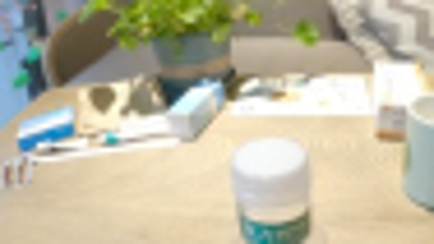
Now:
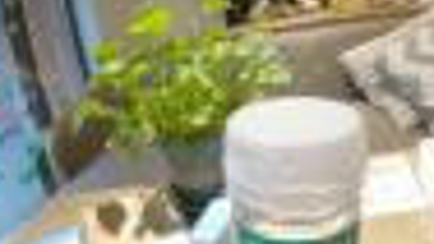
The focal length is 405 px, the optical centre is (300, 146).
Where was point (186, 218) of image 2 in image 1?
[167, 101]
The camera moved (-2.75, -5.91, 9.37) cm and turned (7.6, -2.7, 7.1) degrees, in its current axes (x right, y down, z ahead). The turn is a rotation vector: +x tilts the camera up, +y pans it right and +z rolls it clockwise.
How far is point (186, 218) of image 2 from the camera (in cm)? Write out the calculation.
Match in image 1: (167, 101)
Lens distortion: too large to triangulate
Depth by eye ~ 55.7 cm
